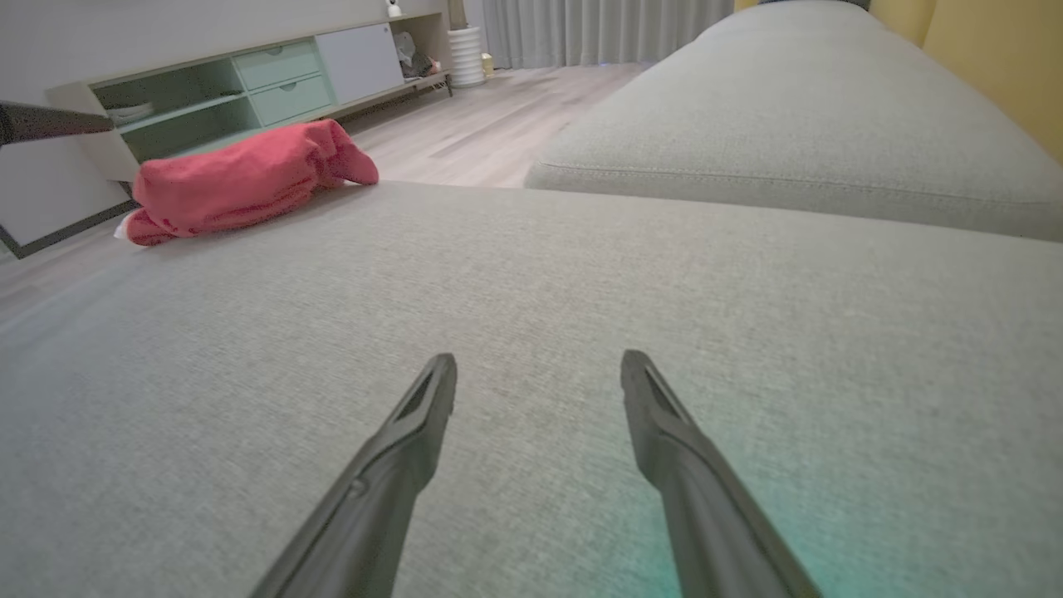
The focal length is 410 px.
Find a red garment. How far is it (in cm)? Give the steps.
Pixel: (222, 189)
Opposite edges: (138, 208), (361, 152)
Apparent size = √((361 − 138)² + (208 − 152)²) = 230 px
Actual size ≈ 18.3 cm
Distance from the camera = focal length × actual size ÷ apparent size = 410 × 18.3 ÷ 230 = 32.6 cm
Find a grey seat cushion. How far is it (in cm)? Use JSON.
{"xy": [799, 115], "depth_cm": 43.3}
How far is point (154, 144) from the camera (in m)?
1.689
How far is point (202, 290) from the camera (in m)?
0.250
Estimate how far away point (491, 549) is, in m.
0.106
